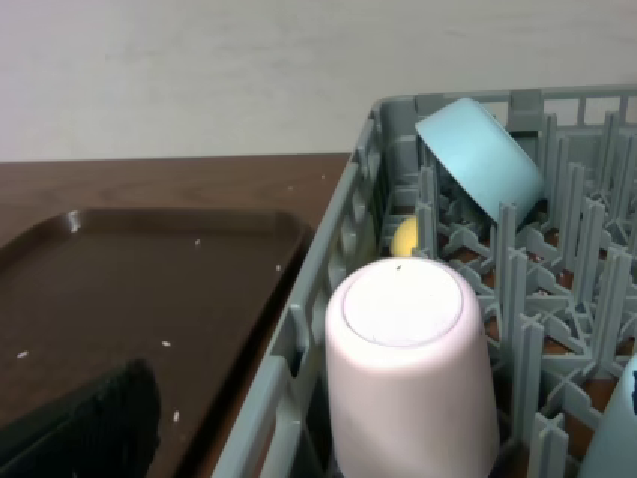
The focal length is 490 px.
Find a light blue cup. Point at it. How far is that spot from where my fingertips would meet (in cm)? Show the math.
Where the fingertips would meet: at (387, 397), depth ≈ 9.5 cm
Light blue cup: at (469, 140), depth ≈ 35.1 cm
Forward = object depth − fingertip depth = 35.1 − 9.5 = 25.6 cm
Right of the fingertips ≈ 5.8 cm
Down from the fingertips ≈ -9.1 cm
Total distance = √(forward² + right² + down²) = √(25.6² + 5.8² + (-9.1)²) = 27.8 cm
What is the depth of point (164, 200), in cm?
56.0
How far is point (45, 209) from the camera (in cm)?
56.7
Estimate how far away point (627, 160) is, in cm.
42.8
